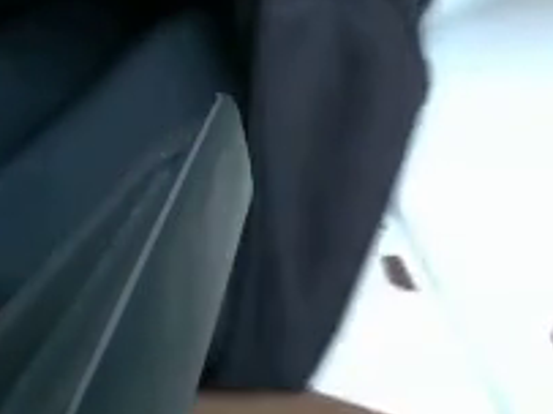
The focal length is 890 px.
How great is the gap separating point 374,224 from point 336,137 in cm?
2.7

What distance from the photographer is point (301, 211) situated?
0.226m

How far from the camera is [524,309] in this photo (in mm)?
238

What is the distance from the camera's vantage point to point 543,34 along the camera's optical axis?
0.399 meters

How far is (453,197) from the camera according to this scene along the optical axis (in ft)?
0.962

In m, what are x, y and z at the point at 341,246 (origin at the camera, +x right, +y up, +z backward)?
(0.018, -0.010, -0.236)

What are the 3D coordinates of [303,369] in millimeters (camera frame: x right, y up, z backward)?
(7, -38, -212)

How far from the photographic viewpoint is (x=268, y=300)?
0.693 feet

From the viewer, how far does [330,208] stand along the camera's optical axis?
23.8cm

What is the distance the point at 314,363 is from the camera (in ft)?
0.700

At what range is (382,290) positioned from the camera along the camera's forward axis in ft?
0.821

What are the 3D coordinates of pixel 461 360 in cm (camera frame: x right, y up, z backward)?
(4.8, -4.0, -22.4)

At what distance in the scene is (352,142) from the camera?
25.3 centimetres
